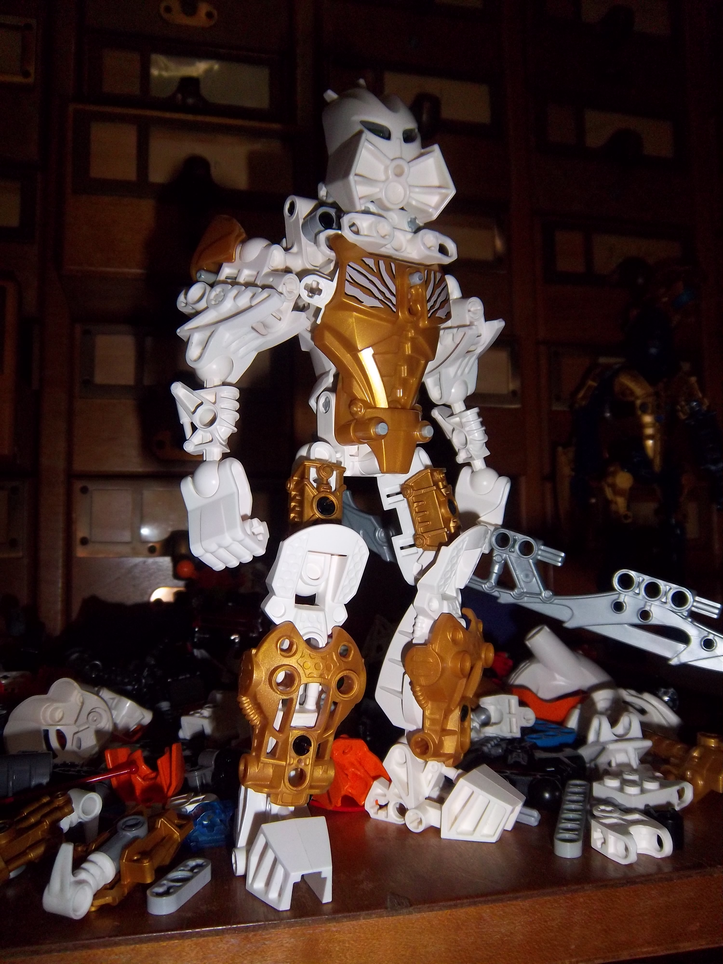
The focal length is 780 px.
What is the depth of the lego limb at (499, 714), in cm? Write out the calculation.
Opposite edges: (471, 717), (535, 717)
True span ≈ 2.3 cm
Apparent span = 535 − 471 = 64 px
Distance from the camera = focal length × true span / apparent span = 780 × 2.3 / 64 = 28.0 cm
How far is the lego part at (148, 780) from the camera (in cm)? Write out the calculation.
Opposite edges: (107, 769), (185, 769)
True span ≈ 2.4 cm
Apparent span = 185 − 107 = 78 px
Distance from the camera = focal length × true span / apparent span = 780 × 2.4 / 78 = 24.0 cm
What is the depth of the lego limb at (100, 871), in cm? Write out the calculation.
Opposite edges: (134, 814), (59, 914)
True span ≈ 3.0 cm
Apparent span = √((134 − 59)² + (914 − 814)²) = 125 px
Distance from the camera = focal length × true span / apparent span = 780 × 3.0 / 125 = 18.7 cm
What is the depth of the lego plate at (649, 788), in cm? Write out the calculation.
Opposite edges: (592, 787), (693, 787)
True span ≈ 3.1 cm
Apparent span = 693 − 592 = 101 px
Distance from the camera = focal length × true span / apparent span = 780 × 3.1 / 101 = 23.9 cm
